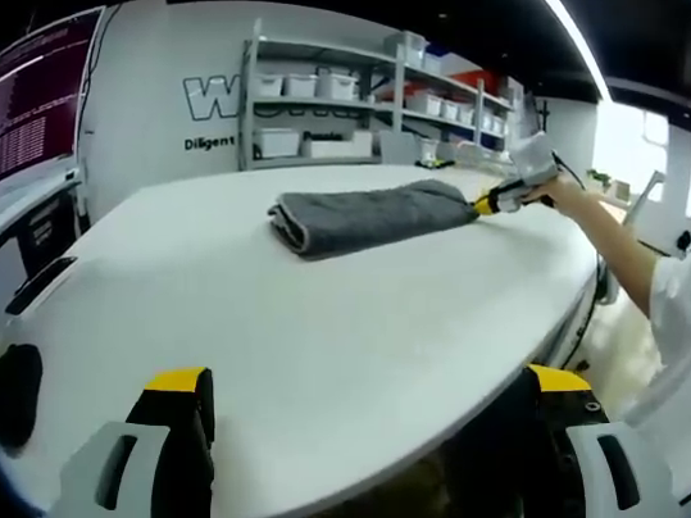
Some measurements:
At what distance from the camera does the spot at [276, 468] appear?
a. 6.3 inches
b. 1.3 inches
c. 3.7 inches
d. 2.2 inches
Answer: c
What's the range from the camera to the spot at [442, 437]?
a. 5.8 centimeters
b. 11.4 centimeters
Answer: b
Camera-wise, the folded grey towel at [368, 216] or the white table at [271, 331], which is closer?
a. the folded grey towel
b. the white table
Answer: b
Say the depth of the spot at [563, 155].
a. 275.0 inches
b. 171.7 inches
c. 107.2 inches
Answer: b
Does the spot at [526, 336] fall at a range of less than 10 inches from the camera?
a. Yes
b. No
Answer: a
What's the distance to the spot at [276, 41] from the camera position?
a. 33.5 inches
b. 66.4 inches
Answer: b
